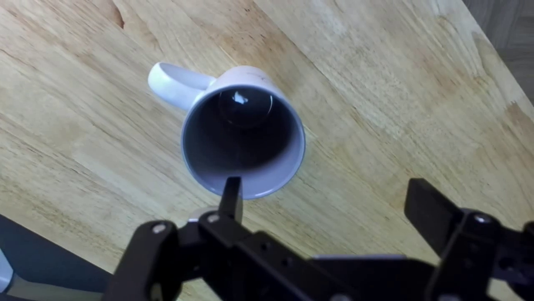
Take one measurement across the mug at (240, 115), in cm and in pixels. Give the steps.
Actual size: about 7.4 cm
Edges: (181, 143), (284, 95)
Apparent size = sqrt((284 - 181)^2 + (143 - 95)^2) = 114 px
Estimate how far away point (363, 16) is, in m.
0.30
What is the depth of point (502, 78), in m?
0.33
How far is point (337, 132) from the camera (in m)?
0.35
